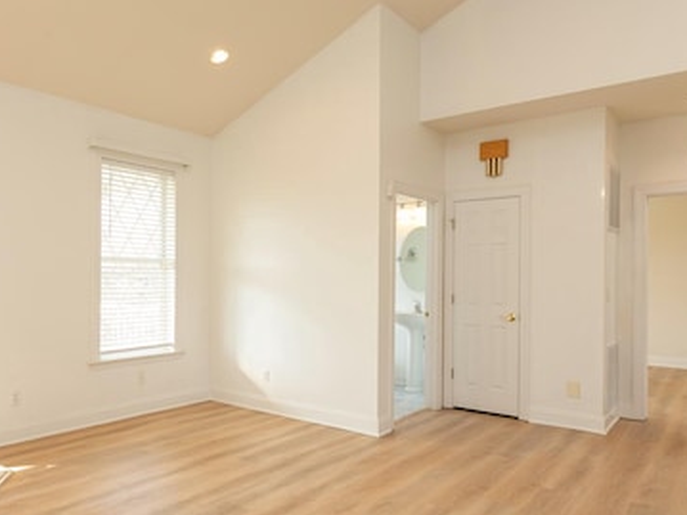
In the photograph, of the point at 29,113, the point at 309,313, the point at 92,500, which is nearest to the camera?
the point at 92,500

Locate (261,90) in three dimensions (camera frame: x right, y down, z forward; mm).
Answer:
(-801, -1561, 5440)

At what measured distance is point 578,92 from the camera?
4.83 metres

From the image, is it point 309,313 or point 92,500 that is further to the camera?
point 309,313

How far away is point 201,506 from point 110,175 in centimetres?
307

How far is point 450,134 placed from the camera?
6.01 meters

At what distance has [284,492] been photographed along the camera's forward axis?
3386 mm

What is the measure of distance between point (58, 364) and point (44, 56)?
7.82ft

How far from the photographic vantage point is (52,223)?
432 centimetres

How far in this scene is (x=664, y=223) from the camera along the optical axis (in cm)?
926

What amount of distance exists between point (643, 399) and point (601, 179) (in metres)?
2.07

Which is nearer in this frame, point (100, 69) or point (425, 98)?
point (100, 69)

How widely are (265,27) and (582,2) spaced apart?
93.7 inches

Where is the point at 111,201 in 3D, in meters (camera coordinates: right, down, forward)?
(-2.07, -0.50, 4.89)

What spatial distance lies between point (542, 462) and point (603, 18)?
3242mm

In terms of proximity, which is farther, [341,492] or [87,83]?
[87,83]

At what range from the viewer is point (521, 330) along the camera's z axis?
5576 mm

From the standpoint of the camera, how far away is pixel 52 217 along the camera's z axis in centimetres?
432

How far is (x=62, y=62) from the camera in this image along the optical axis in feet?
13.4

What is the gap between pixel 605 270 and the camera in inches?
208

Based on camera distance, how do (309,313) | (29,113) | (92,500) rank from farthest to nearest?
(309,313) → (29,113) → (92,500)

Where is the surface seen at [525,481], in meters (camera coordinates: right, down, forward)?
(1.11, 1.42, 3.85)

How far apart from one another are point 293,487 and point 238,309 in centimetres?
245
